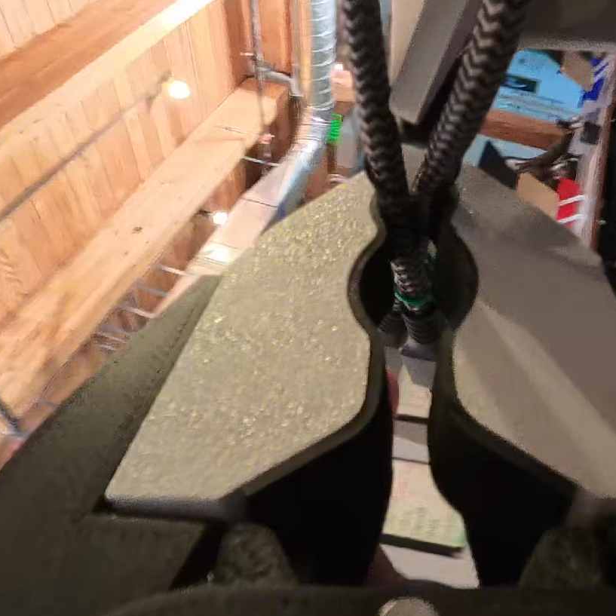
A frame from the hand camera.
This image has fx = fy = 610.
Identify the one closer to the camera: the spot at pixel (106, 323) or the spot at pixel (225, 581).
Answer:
the spot at pixel (225, 581)
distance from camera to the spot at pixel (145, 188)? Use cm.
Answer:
approx. 423 centimeters
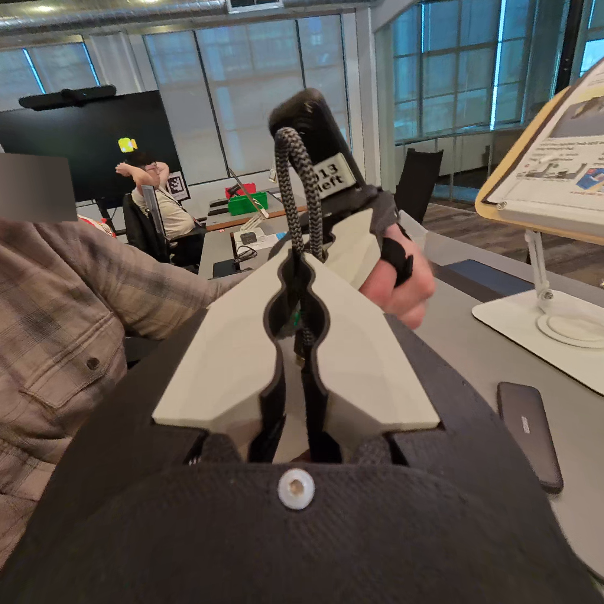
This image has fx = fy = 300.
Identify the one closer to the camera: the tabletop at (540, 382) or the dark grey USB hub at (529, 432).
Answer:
the dark grey USB hub
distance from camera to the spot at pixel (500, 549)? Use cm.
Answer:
approx. 5 centimeters
